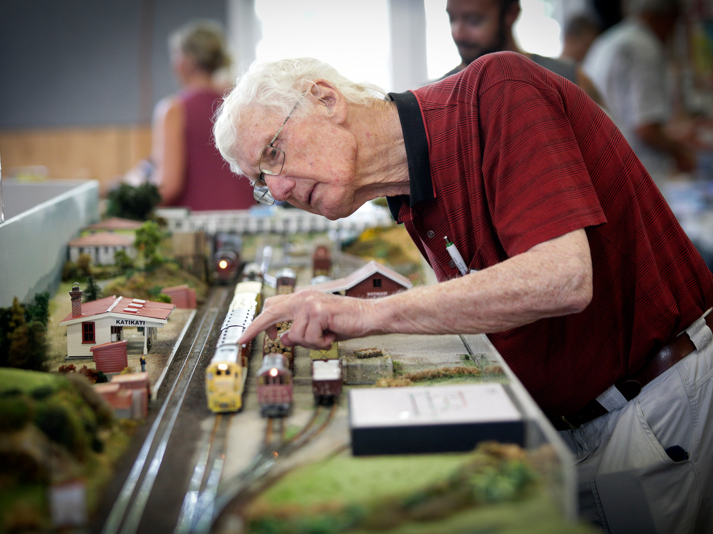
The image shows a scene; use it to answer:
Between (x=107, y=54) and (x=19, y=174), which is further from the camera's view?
(x=107, y=54)

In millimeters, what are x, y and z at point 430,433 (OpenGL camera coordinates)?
(152, -341, -1321)

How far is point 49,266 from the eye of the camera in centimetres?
262

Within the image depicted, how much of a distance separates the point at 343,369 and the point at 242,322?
0.37 meters

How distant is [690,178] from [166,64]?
7.03 metres

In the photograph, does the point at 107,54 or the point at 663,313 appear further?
the point at 107,54

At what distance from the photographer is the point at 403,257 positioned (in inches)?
134

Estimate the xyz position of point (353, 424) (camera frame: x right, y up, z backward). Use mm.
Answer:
(-7, -325, -1332)

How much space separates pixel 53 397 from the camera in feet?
4.41

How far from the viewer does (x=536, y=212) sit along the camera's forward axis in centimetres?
154

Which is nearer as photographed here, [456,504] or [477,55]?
[456,504]

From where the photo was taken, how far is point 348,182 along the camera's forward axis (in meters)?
1.90

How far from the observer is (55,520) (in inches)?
41.8

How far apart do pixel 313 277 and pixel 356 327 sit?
5.04ft

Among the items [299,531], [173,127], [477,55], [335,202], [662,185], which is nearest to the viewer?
[299,531]

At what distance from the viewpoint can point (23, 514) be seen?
3.32 ft

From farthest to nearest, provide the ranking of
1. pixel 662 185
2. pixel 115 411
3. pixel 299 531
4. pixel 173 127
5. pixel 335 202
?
pixel 662 185 → pixel 173 127 → pixel 335 202 → pixel 115 411 → pixel 299 531

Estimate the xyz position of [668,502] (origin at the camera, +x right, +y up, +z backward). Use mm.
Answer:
(906, -687, -1890)

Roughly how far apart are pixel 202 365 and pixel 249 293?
538 millimetres

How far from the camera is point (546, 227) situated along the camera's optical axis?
1.52 m

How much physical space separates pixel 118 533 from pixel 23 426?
266 millimetres

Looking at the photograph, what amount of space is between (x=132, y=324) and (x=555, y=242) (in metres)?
1.29

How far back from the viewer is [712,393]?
75.3 inches
